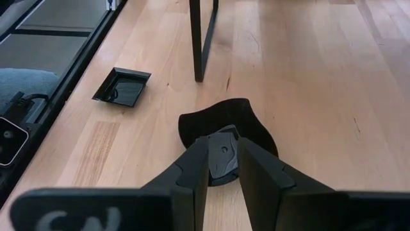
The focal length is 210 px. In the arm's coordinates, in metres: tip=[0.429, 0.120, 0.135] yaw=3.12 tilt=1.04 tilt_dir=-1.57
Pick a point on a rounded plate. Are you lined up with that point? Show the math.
Rounded plate: pixel (218, 117)
Going straight down, the gripper lands at: (219, 215)
Gap right in the image ≈ 0.001 m
Gap up in the image ≈ 0.093 m
Image right, in the arm's axes = (cos(yaw), sin(yaw)) = (cos(3.12), sin(3.12)) = (-1.000, 0.022)
Image up, in the arm's axes = (-sin(yaw), cos(yaw)) = (-0.022, -1.000)
Move = gap right × image right + gap up × image up = 0.001 × (-1.000, 0.022) + 0.093 × (-0.022, -1.000) = (-0.003, -0.093) m
Goal = tip + move = (0.429, 0.120) + (-0.003, -0.093) = (0.426, 0.027) m
Length of the move = √((-0.003)² + (-0.093)²) = 0.093 m
Lined up (within 0.02 m)? 0.093 ≥ 0.02, so no
